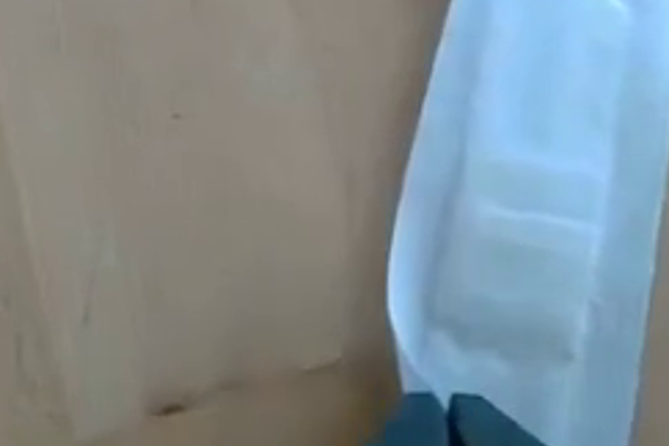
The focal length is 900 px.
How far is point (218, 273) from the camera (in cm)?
9.3
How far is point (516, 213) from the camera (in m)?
0.095
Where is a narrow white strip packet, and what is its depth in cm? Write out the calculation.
Location: (540, 152)
Edge pixels: (406, 181), (659, 218)
Size in the image = √((659 - 406)² + (218 - 181)²) = 256 px
True size ≈ 2.7 cm
Distance = focal length × true size / size in the image = 900 × 2.7 / 256 = 9.5 cm
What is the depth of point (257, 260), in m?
0.093
